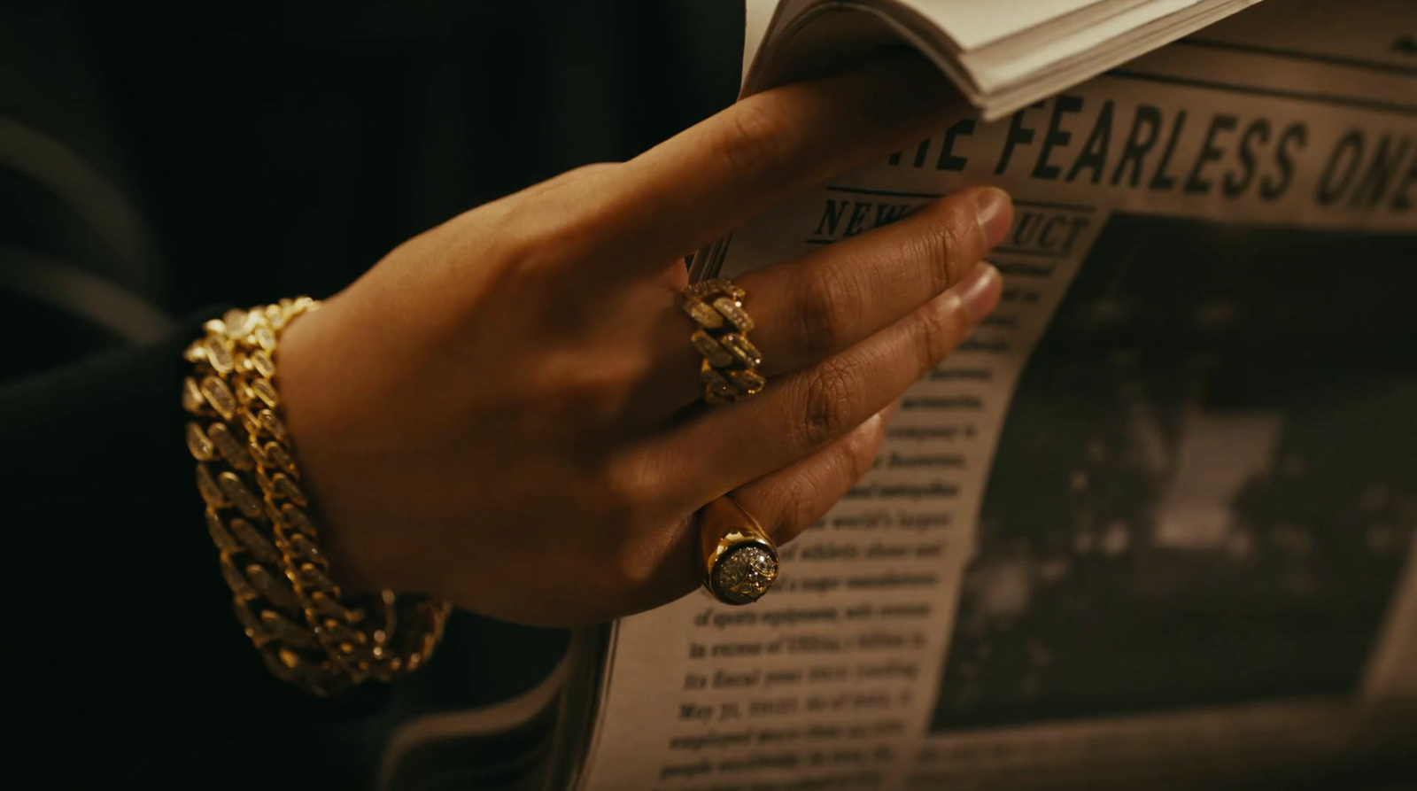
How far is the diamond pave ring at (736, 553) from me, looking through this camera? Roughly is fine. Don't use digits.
twenty-three centimetres

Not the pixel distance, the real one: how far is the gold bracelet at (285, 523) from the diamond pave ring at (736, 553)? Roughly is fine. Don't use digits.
nine centimetres

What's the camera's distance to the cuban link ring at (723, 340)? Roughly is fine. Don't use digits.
twenty-one centimetres

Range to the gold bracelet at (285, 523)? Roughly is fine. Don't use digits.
twenty-five centimetres

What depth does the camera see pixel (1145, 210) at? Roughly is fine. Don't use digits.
twenty-seven centimetres

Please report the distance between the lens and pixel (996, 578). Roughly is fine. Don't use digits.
thirty-one centimetres

